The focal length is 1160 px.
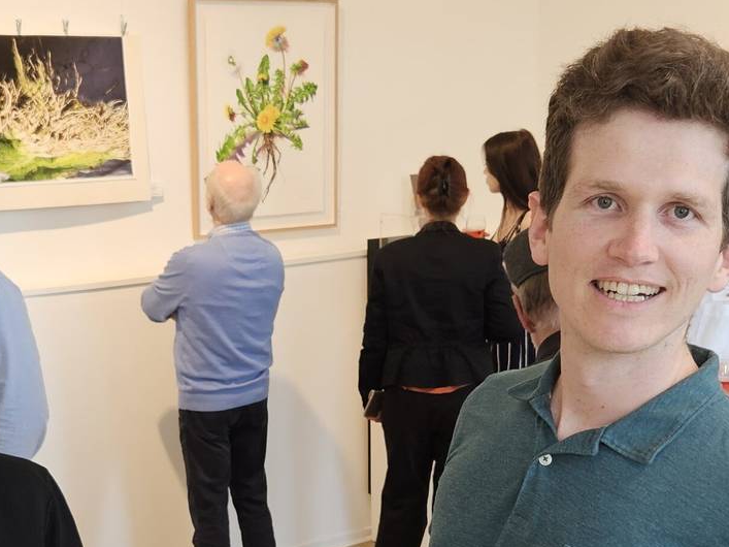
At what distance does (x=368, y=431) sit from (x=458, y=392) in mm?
1303

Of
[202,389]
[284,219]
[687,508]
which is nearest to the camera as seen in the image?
[687,508]

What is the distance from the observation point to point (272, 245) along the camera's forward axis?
4592mm

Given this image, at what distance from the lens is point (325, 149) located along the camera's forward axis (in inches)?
207

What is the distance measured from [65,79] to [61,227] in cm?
56

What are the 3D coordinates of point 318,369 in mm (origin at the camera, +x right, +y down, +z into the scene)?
(-220, 445, 5252)

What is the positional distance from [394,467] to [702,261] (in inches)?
133

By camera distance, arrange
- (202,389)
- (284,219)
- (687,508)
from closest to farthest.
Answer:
1. (687,508)
2. (202,389)
3. (284,219)

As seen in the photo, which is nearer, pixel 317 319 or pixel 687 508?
pixel 687 508

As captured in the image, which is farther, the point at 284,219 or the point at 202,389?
the point at 284,219

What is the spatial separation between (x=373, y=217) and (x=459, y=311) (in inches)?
54.0

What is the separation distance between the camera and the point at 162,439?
4743mm

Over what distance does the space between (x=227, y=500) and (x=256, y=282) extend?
36.0 inches

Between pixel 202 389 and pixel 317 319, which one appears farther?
pixel 317 319

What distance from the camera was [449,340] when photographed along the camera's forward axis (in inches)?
167

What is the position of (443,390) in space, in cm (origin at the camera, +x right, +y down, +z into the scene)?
(28, 43, 425)

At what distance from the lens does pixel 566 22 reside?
5946 millimetres

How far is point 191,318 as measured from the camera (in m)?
4.28

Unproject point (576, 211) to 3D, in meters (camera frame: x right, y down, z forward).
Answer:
(0.20, -0.06, 1.13)

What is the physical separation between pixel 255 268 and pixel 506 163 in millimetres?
1006

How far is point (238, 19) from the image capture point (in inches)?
194

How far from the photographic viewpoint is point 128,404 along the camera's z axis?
4.62m

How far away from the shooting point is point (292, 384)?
5.17 meters
